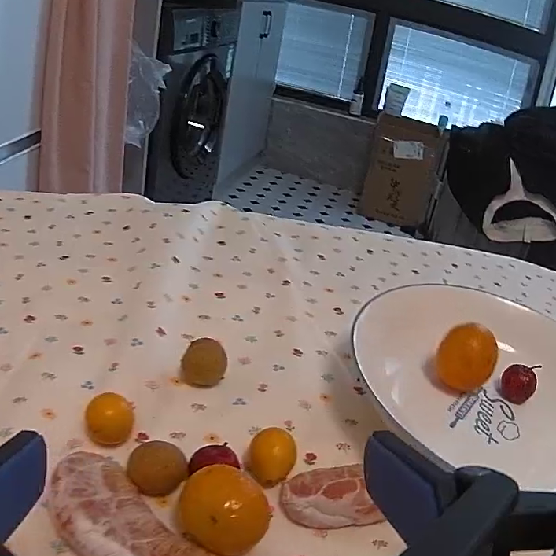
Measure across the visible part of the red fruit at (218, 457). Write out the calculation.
Real span ≈ 2.2 cm
Opposite edges: (189, 461), (236, 455)
Span in the image = √((236 − 189)² + (461 − 455)²) = 47 px
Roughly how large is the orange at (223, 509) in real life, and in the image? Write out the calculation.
Real span ≈ 3.9 cm
Opposite edges: (182, 489), (266, 531)
Span in the image = √((266 − 182)² + (531 − 489)²) = 94 px
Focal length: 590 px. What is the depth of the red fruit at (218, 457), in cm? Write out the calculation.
Depth = focal length × real span / span in the image = 590 × 2.2 / 47 = 27.6 cm
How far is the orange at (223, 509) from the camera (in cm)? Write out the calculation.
Depth = focal length × real span / span in the image = 590 × 3.9 / 94 = 24.5 cm
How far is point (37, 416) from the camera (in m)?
0.288
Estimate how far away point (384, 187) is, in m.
2.432
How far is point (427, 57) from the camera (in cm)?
246.7
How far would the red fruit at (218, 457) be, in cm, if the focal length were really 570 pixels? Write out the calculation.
Depth = focal length × real span / span in the image = 570 × 2.2 / 47 = 26.7 cm
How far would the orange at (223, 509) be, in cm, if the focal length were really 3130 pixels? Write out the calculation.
Depth = focal length × real span / span in the image = 3130 × 3.9 / 94 = 129.9 cm
